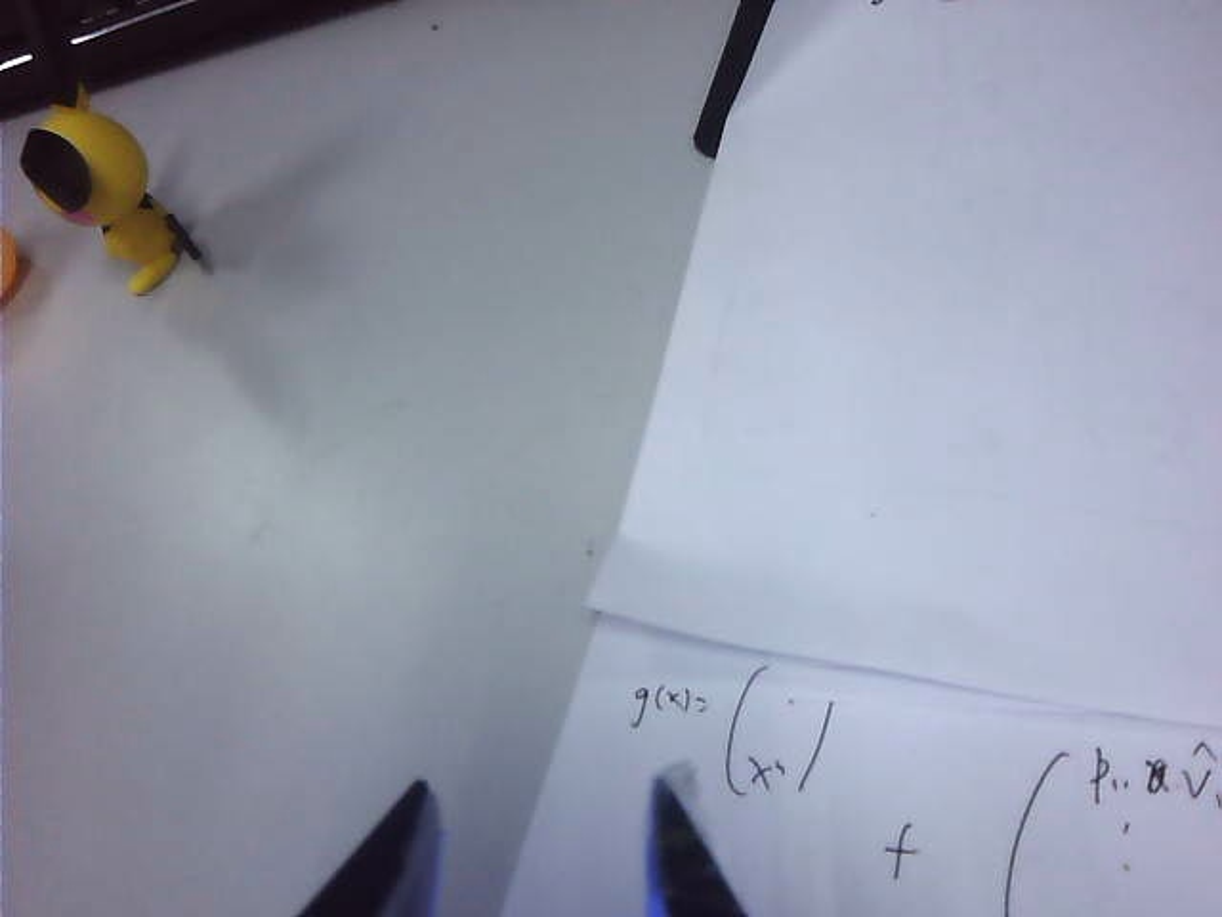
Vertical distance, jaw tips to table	5.8 centimetres
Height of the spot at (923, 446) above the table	0.0 centimetres
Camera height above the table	15.3 centimetres
